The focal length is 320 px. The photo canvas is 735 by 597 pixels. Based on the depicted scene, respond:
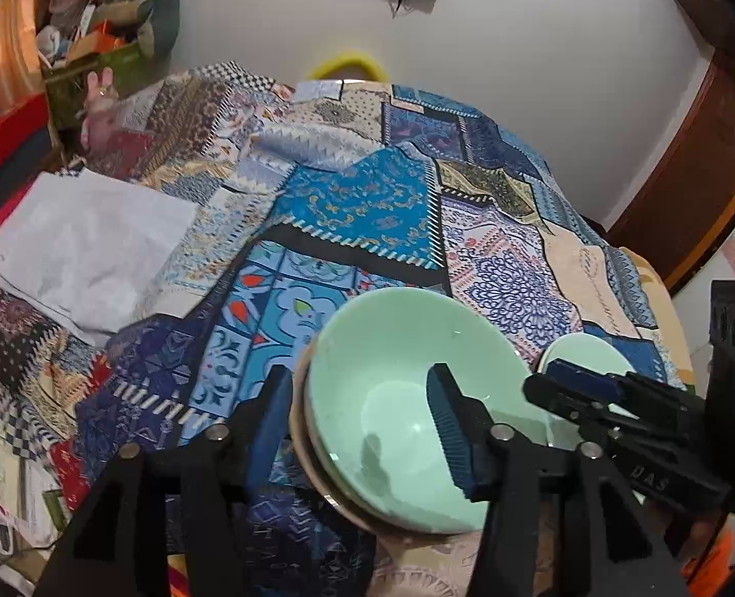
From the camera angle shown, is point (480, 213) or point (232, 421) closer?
point (232, 421)

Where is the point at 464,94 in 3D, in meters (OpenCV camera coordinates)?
(0.488, -1.009, 1.274)

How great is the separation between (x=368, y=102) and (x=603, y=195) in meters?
2.08

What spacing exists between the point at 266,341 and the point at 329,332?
0.08m

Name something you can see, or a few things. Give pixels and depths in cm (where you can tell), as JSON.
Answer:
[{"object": "patchwork cover", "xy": [360, 201], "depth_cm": 36.0}, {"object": "folded white cloth", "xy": [89, 253]}, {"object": "mint green plate", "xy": [586, 353], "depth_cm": 25.0}, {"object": "wooden door", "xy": [708, 156]}, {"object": "mint green bowl", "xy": [402, 422], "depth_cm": 17.5}, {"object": "beige bowl", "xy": [305, 452], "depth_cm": 12.7}]

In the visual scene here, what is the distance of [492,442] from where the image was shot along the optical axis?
7.1cm

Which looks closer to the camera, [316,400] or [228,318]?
[316,400]

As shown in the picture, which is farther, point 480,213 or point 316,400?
point 480,213

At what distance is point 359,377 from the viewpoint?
0.571 feet

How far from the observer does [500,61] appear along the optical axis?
3.624 feet

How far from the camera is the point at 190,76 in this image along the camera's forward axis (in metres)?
0.55

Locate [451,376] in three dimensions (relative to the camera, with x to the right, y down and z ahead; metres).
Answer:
(0.030, 0.028, 0.106)

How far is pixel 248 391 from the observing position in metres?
0.19

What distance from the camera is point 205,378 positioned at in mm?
182

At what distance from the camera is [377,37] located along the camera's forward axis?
1041 mm

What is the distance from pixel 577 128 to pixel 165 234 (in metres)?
2.04

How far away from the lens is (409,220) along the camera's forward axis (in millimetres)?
367

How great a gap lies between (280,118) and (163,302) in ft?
1.78
